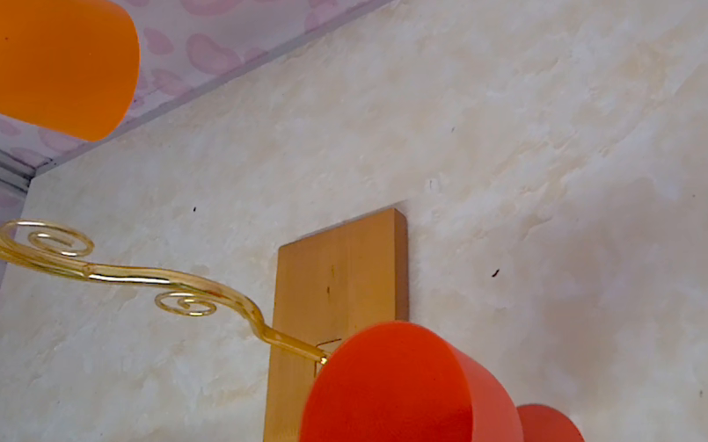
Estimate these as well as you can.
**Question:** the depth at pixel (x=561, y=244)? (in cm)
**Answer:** 39.0 cm, roughly.

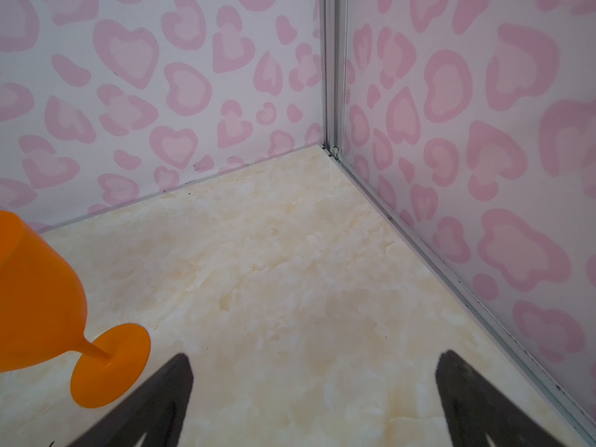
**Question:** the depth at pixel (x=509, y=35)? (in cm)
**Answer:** 20.8 cm, roughly.

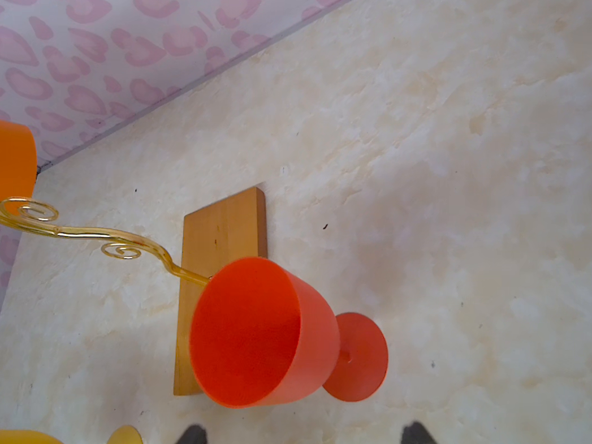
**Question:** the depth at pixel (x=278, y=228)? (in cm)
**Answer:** 45.1 cm, roughly.

